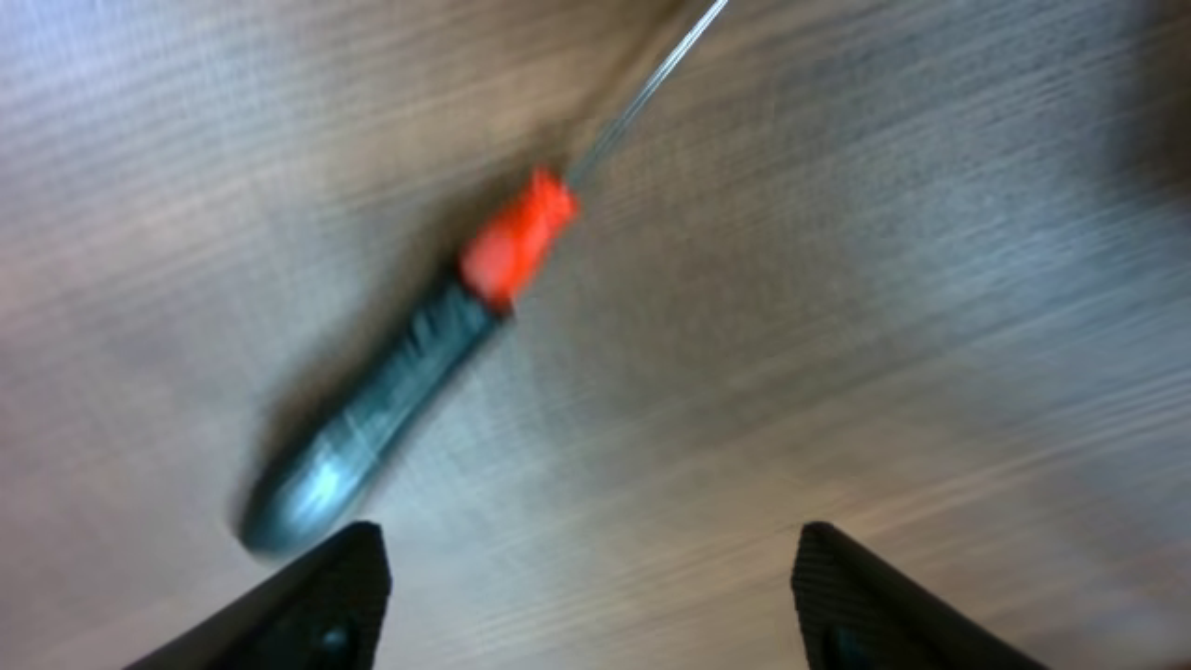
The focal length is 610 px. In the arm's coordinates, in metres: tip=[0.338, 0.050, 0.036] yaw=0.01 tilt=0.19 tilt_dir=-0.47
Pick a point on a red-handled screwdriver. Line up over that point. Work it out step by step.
Red-handled screwdriver: pixel (317, 481)
Going straight down, the gripper lands at: (557, 377)
Error right in the picture: about -0.051 m
Error up in the picture: about -0.012 m
Picture right, in the arm's axes = (cos(yaw), sin(yaw)) = (cos(0.01), sin(0.01)) = (1.000, 0.010)
Picture up, in the arm's axes = (-sin(yaw), cos(yaw)) = (-0.010, 1.000)
Move = error right * picture right + error up * picture up = -0.051 * (1.000, 0.010) + (-0.012) * (-0.010, 1.000) = (-0.051, -0.013) m
New position = tip + move = (0.338, 0.050) + (-0.051, -0.013) = (0.287, 0.037) m
Length of the move = sqrt((-0.051)^2 + (-0.013)^2) = 0.053 m
Lined up to begin with (within 0.02 m)? 0.053 >= 0.02, so no
